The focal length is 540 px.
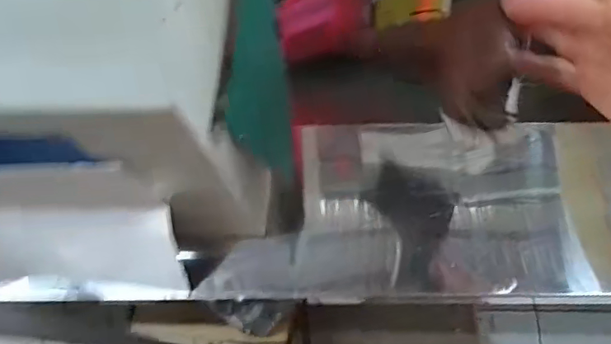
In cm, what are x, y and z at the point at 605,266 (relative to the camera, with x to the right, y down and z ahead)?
(56.7, 17.9, 99.4)

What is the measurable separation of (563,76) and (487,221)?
128.7cm

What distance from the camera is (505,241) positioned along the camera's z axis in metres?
1.568

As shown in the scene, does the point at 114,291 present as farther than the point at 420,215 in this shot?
No

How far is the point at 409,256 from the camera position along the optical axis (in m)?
0.969

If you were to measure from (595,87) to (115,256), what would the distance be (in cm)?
54.0

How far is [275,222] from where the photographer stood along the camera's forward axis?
0.696m

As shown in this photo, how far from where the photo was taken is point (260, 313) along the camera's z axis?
1.057 m

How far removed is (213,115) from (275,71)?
0.201 metres

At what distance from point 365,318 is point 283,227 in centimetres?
68.3

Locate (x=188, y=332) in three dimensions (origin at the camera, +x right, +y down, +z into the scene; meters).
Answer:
(-0.231, 0.318, 1.107)

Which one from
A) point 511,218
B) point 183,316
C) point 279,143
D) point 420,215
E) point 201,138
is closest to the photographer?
point 201,138

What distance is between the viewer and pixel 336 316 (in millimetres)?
1330

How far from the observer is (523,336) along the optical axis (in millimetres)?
1297

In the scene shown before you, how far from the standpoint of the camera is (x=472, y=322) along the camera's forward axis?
48.09 inches

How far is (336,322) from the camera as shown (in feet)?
4.362

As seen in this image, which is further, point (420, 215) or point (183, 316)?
point (183, 316)

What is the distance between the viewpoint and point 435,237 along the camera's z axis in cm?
94.3

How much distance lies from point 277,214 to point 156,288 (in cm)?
17.2

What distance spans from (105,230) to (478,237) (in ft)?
4.018

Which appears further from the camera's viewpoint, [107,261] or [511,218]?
[511,218]

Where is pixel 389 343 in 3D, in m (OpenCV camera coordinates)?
(0.202, 0.408, 1.292)

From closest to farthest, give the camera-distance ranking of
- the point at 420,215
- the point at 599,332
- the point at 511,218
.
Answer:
the point at 420,215, the point at 599,332, the point at 511,218
